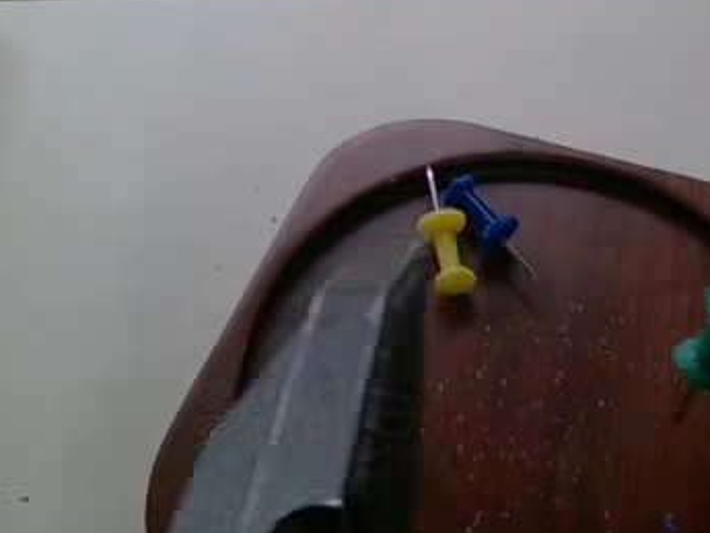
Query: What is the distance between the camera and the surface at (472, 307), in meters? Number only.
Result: 0.14
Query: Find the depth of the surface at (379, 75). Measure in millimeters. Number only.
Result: 172
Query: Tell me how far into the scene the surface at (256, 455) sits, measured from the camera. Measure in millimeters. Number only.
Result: 65
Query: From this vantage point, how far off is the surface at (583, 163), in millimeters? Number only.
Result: 145
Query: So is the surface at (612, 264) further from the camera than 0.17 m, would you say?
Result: No
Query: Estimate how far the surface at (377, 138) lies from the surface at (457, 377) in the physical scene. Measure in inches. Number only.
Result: 2
